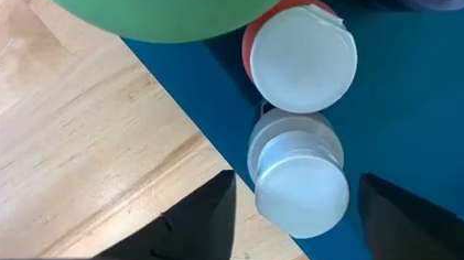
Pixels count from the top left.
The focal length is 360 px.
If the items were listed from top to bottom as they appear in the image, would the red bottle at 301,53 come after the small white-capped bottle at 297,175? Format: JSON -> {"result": "no"}
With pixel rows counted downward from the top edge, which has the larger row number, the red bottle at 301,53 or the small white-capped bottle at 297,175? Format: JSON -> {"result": "the small white-capped bottle"}
